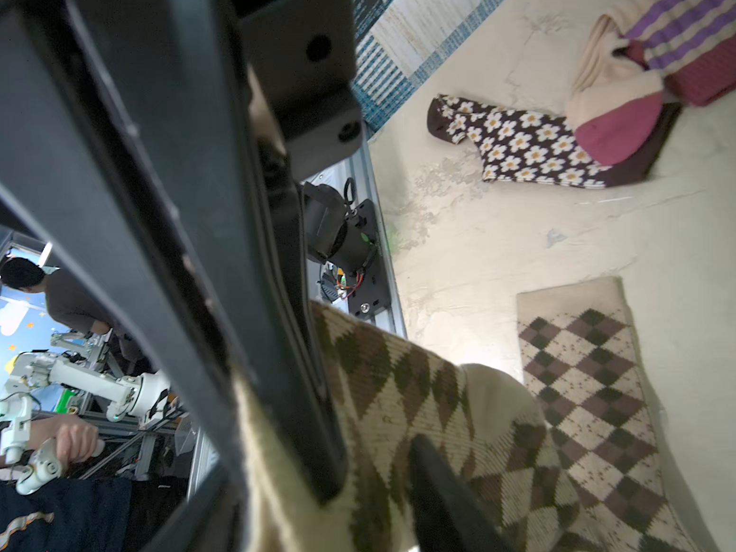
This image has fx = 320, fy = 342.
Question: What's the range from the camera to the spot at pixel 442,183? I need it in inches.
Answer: 17.8 in.

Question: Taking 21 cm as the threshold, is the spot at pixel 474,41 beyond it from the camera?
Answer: Yes.

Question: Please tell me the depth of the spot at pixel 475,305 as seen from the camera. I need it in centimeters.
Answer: 35.3 cm.

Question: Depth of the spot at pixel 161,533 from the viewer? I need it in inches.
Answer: 2.3 in.

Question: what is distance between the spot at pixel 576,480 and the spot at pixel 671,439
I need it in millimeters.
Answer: 62 mm.

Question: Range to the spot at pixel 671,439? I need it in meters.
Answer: 0.230 m.

